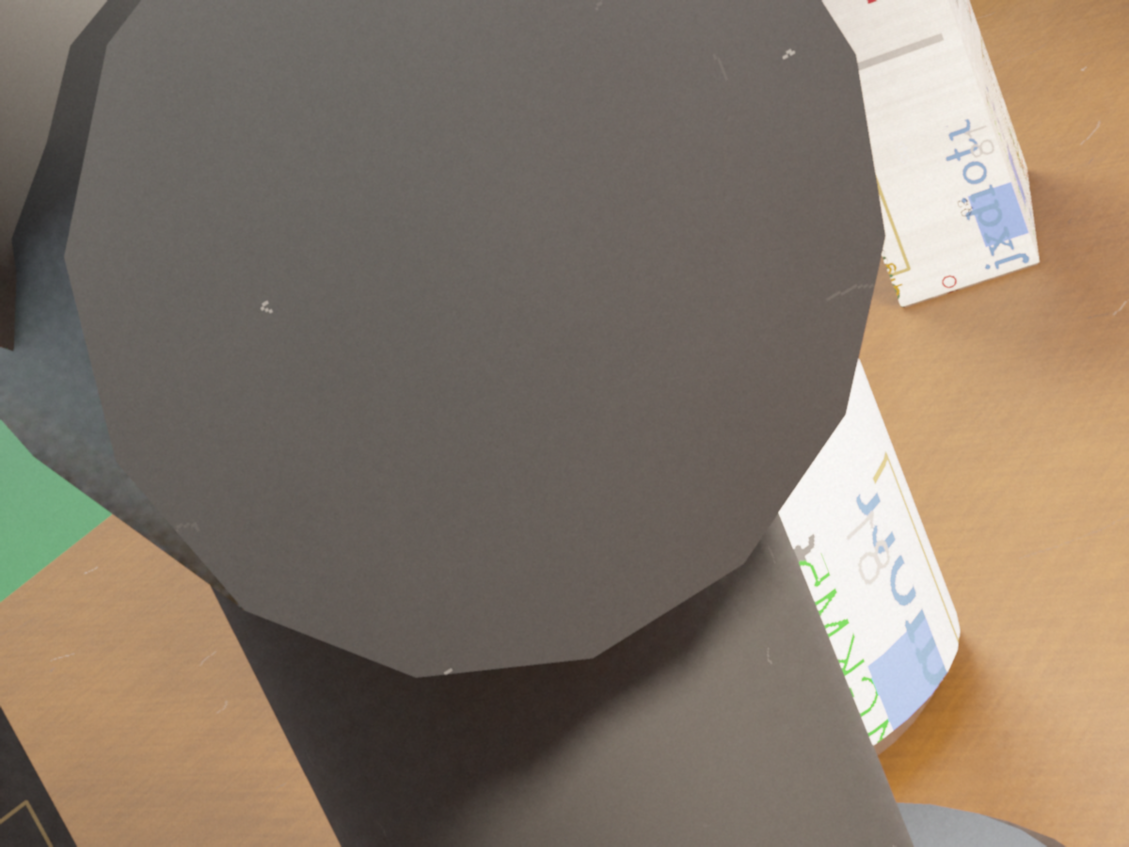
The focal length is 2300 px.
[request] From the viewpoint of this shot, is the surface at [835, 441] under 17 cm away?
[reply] No
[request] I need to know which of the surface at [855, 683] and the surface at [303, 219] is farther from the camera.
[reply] The surface at [855, 683]
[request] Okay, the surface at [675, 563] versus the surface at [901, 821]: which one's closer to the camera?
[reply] The surface at [675, 563]
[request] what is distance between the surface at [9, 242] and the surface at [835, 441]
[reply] Around 20.1 cm
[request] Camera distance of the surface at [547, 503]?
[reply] Around 21.6 cm
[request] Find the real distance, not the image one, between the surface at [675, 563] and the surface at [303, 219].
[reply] Around 5.1 cm
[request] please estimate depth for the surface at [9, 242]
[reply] Around 21.3 cm
